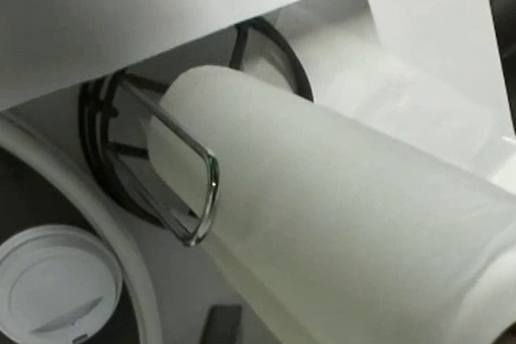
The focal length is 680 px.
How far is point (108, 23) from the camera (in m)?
0.392
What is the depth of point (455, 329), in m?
0.225
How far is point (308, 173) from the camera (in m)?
0.291
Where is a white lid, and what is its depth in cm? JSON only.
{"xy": [52, 286], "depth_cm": 45.4}
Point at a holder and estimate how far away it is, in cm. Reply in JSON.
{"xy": [95, 135], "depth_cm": 44.7}
